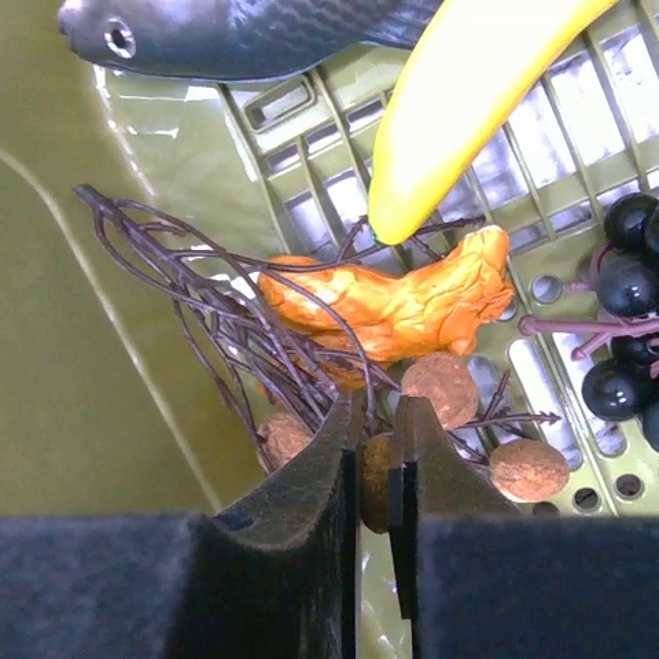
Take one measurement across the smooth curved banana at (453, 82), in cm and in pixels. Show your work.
Real size ~ 2.9 cm
Edge pixels: (415, 49), (501, 124)
Size in pixels = sqrt((501 - 415)**2 + (124 - 49)**2) = 114 px
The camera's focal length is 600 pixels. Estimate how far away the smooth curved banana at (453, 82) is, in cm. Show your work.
Depth = focal length * real size / size in pixels = 600 * 2.9 / 114 = 15.3 cm
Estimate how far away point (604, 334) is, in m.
0.172
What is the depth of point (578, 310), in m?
0.200
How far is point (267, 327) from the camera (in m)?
0.177
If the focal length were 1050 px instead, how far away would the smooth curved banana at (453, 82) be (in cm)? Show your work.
Depth = focal length * real size / size in pixels = 1050 * 2.9 / 114 = 26.7 cm
